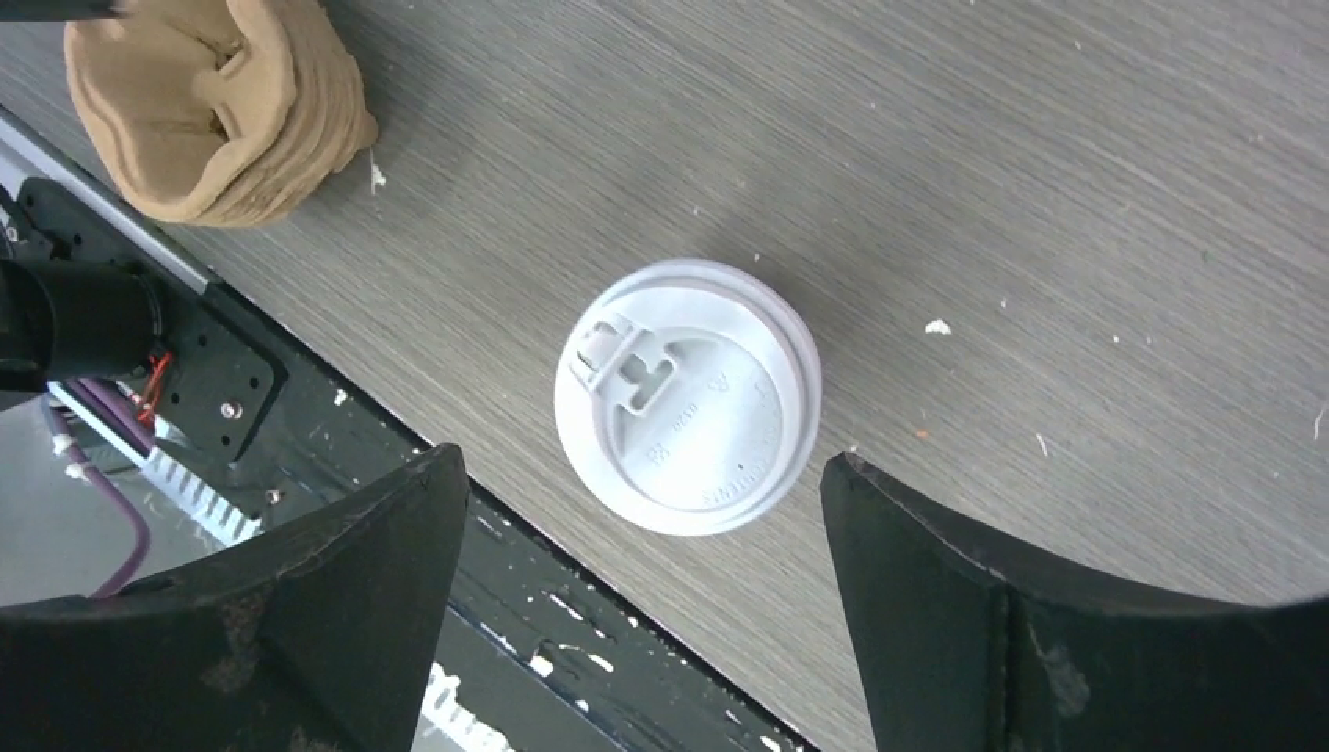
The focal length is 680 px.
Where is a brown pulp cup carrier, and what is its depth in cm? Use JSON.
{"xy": [218, 101], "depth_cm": 31.6}
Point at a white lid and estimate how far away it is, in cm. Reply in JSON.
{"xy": [690, 367], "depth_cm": 21.3}
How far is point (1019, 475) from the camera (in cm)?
28.8
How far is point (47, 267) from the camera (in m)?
0.33
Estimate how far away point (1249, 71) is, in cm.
25.2
